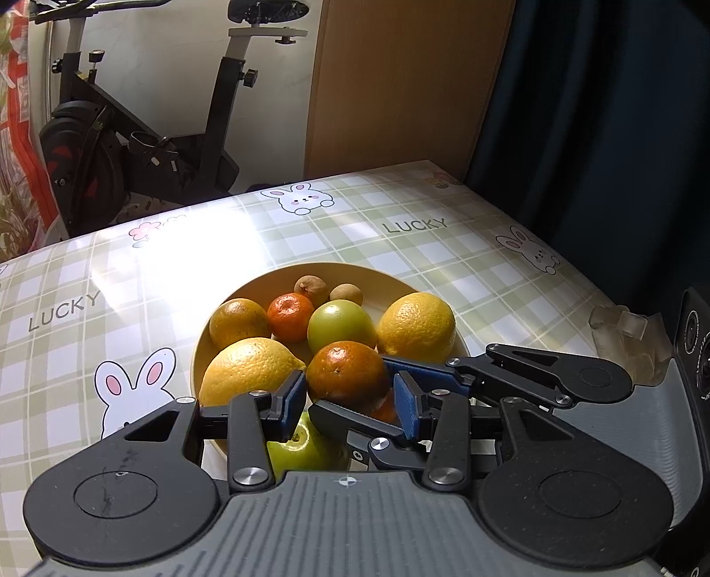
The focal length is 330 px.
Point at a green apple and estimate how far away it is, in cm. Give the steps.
Position in the image: (340, 326)
Edge pixels: (307, 329), (372, 321)
Size in the image = sqrt((372 - 307)**2 + (329 - 321)**2) = 65 px
Physical size ~ 4.3 cm
Depth = focal length * physical size / size in the image = 330 * 4.3 / 65 = 21.8 cm
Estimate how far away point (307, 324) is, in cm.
23.0
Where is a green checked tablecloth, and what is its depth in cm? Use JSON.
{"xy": [444, 249], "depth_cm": 36.6}
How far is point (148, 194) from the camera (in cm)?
93.2
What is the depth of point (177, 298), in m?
0.268
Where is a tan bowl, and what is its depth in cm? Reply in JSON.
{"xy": [377, 278], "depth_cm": 28.0}
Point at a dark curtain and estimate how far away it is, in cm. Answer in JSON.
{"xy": [599, 111], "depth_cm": 31.0}
